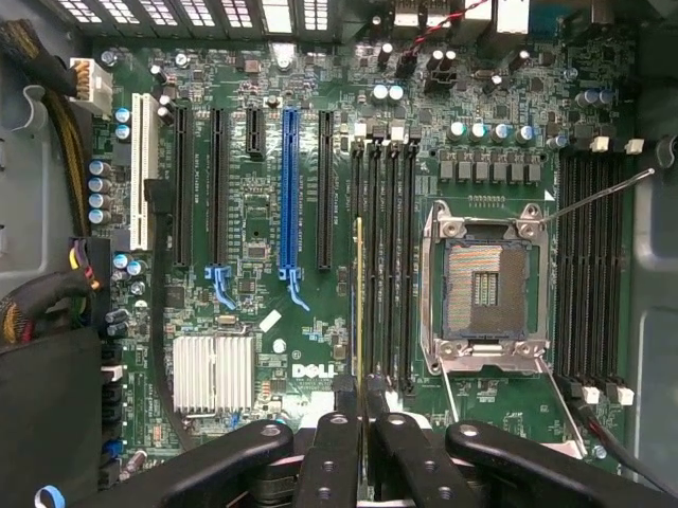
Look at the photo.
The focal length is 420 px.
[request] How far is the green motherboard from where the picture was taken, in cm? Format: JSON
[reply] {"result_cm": 24.4}
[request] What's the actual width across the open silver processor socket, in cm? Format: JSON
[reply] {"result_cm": 7.8}
